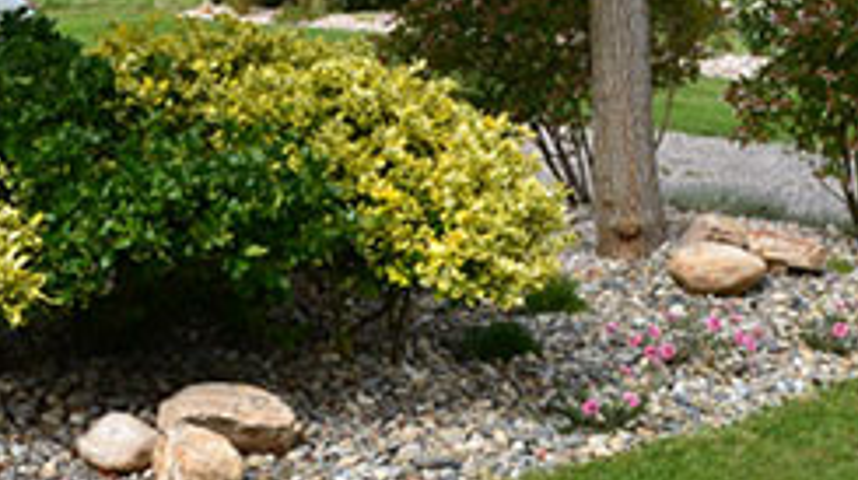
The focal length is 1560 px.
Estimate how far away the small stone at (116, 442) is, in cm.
457.8
